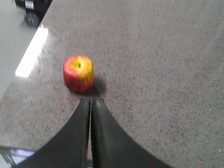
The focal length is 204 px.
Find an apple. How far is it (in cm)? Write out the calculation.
Position in the image: (79, 74)
Edges: (78, 55), (78, 92)
Apparent size = 92 − 55 = 37 px
Physical size ≈ 7.9 cm
Distance = focal length × physical size ÷ apparent size = 204 × 7.9 ÷ 37 = 43.6 cm
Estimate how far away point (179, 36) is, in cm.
61.5
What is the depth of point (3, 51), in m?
1.795
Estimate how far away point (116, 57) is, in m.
0.532
